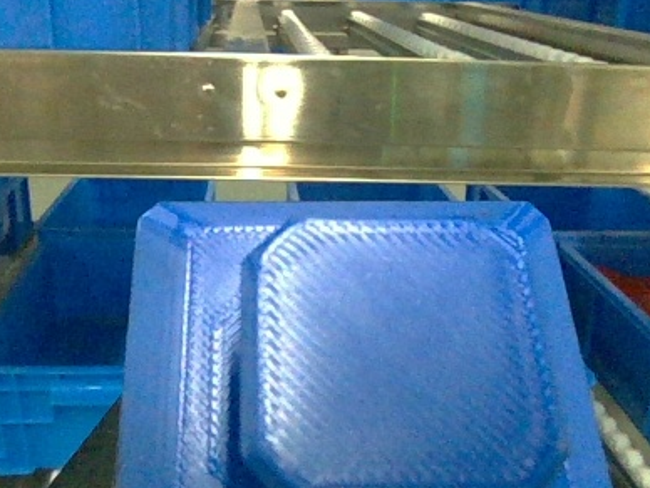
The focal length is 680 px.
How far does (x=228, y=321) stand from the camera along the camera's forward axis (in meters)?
0.065

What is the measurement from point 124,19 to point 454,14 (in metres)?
1.090

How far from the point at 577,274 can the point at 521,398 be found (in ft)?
3.930

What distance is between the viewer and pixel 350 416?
0.193ft

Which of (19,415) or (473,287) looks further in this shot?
(19,415)

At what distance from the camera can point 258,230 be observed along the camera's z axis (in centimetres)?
6.7

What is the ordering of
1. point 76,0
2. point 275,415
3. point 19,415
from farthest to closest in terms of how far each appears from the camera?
1. point 19,415
2. point 76,0
3. point 275,415

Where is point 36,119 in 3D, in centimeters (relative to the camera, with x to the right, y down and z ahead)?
(-22.2, -9.5, 50.3)

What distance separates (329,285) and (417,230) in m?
0.011

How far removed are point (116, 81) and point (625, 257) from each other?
104.5 cm

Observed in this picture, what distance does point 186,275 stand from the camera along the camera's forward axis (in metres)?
0.065

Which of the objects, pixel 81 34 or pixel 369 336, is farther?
pixel 81 34

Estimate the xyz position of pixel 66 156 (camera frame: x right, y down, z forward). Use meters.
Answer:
(-0.205, -0.069, 0.520)

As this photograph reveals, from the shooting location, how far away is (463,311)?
0.064 meters

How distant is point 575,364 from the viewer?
0.065 m

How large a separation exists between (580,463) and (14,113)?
0.519m

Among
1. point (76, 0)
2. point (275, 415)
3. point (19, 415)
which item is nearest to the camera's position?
point (275, 415)

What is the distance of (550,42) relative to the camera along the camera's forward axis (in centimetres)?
103.5

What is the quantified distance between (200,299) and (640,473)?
40.86 inches

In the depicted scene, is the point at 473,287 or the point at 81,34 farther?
the point at 81,34

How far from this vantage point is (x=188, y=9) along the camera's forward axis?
1.749 ft

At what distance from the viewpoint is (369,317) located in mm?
62

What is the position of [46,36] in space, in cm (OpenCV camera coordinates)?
(-21.1, -15.8, 49.5)
